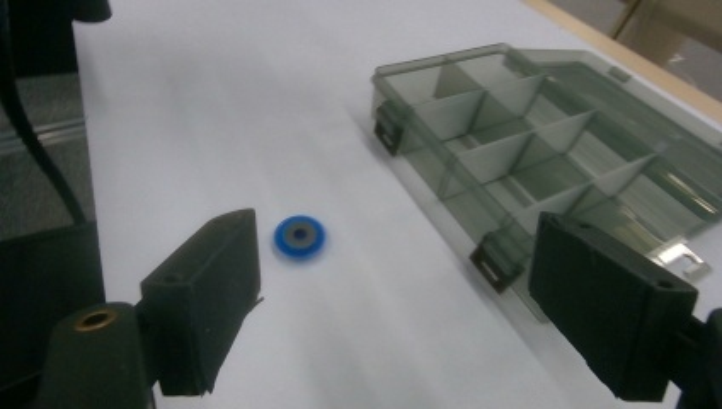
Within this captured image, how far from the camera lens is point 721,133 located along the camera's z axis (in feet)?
1.04

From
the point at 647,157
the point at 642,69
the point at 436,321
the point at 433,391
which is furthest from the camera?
the point at 642,69

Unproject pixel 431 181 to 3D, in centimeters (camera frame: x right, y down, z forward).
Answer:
(4.7, -1.5, 24.3)

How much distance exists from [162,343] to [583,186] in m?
0.22

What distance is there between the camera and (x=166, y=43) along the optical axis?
32.9 cm

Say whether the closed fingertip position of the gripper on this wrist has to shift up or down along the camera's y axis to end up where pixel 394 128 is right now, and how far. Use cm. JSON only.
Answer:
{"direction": "up", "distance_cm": 5.7}

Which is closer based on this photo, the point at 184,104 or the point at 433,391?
the point at 433,391

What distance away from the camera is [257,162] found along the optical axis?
25.1 centimetres

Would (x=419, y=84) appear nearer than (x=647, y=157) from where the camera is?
No

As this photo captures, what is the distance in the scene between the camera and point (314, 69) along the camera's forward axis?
12.99 inches

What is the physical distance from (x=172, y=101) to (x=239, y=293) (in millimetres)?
248

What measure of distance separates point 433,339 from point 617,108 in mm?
297

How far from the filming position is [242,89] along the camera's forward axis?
0.982 ft

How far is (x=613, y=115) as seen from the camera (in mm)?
332

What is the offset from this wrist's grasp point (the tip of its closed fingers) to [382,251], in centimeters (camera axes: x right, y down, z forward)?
(0.4, 2.1, 10.3)

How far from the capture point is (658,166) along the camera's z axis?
0.775 ft

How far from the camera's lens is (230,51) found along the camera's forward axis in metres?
0.33

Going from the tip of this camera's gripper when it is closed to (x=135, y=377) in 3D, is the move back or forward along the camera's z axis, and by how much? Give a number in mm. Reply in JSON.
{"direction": "back", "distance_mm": 63}

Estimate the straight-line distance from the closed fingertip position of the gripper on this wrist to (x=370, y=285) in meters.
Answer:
0.10

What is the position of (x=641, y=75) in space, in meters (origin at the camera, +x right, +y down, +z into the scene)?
(0.329, -0.151, 0.430)

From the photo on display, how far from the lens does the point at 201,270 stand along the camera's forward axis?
68mm

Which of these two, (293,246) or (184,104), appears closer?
(293,246)

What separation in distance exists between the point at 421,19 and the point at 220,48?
22.4 centimetres

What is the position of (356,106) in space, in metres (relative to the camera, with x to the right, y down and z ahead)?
(-0.003, -0.080, 0.302)

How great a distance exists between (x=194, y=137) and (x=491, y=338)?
0.748ft

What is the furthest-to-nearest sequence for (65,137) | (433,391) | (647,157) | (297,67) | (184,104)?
(65,137) > (297,67) > (184,104) > (647,157) > (433,391)
